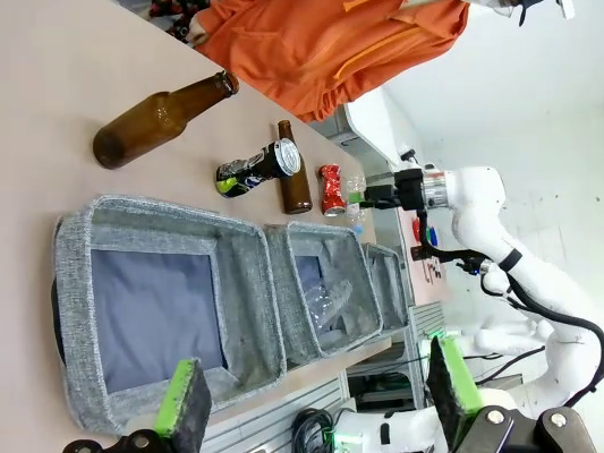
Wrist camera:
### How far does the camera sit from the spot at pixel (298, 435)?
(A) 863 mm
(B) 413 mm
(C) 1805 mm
(A)

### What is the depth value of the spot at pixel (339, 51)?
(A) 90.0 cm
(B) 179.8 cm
(A)

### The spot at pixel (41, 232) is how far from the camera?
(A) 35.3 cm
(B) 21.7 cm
(A)

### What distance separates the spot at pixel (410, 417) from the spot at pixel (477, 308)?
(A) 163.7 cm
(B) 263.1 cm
(B)

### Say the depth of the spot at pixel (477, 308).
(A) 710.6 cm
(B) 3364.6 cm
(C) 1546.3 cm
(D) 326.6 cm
(D)

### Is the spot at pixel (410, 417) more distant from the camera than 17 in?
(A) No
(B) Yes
(B)

